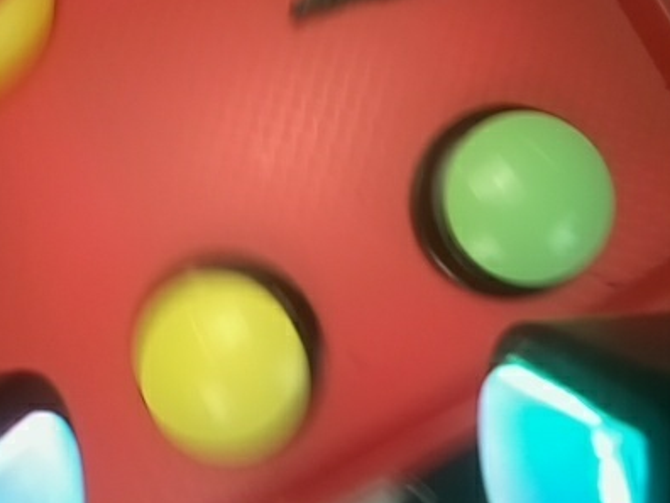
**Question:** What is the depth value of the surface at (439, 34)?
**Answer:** 266 mm

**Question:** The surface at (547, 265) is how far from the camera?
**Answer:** 237 mm

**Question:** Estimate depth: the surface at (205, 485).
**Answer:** 261 mm

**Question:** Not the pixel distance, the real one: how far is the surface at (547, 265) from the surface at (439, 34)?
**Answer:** 119 mm

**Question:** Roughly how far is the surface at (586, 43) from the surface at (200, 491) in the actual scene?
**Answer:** 283 mm

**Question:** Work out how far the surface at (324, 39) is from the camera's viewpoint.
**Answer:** 263 mm

